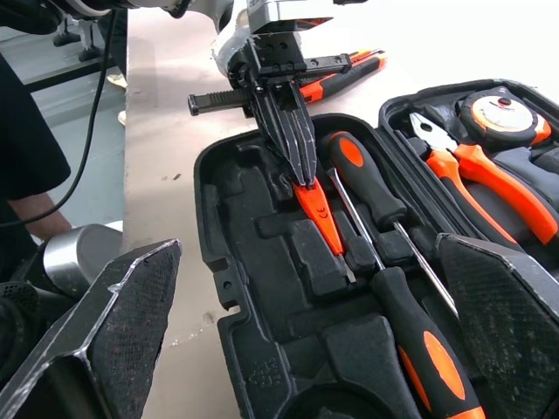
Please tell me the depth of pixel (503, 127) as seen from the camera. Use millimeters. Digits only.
247
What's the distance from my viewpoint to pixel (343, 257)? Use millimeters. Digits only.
207
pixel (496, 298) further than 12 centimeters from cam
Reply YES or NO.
NO
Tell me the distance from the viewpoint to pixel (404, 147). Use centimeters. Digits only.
24.2
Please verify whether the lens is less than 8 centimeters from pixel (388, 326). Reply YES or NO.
NO
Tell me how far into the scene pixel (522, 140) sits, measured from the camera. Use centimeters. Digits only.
24.0
